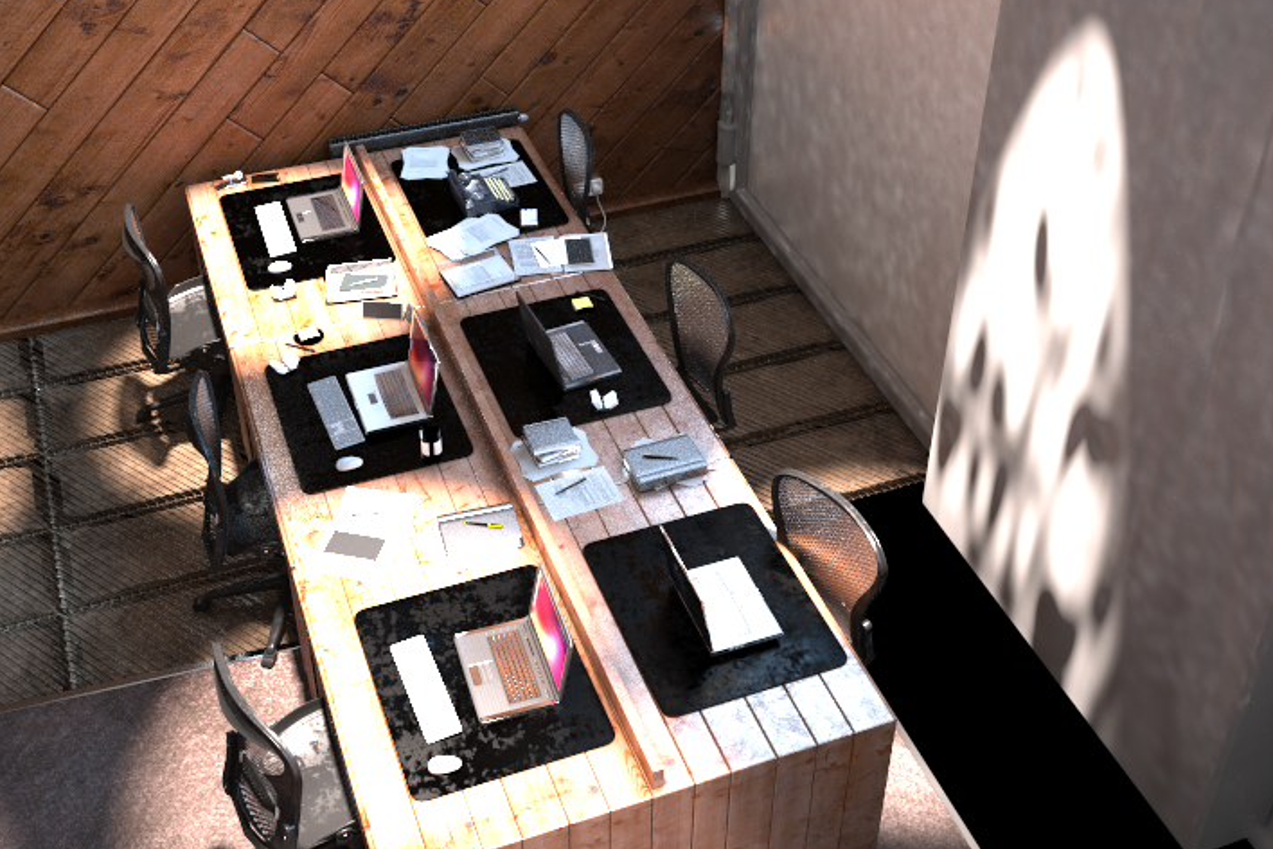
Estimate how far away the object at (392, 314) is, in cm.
697.0
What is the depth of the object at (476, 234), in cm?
752.7
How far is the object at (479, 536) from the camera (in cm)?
588.4
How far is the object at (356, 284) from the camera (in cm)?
718.8
